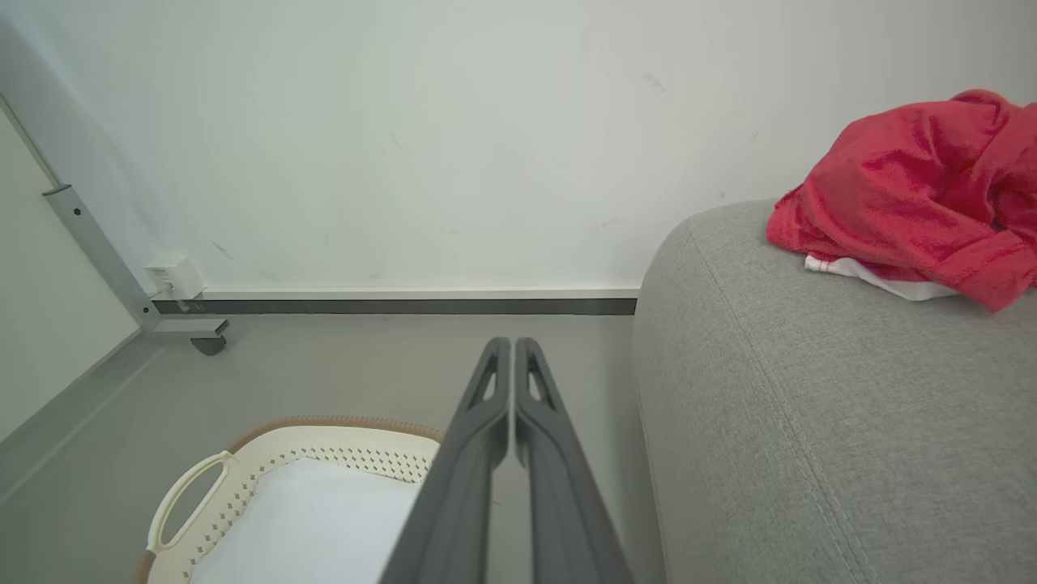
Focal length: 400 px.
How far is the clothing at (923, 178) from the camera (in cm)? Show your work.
Physical size ≈ 12.2 cm
Edge pixels: (894, 280), (946, 101)
Apparent size = √((946 - 894)² + (280 - 101)²) = 186 px
Distance from the camera = focal length × physical size / apparent size = 400 × 12.2 / 186 = 26.2 cm
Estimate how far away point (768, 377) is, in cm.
26.0
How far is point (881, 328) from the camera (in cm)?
24.5
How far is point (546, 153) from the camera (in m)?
0.671
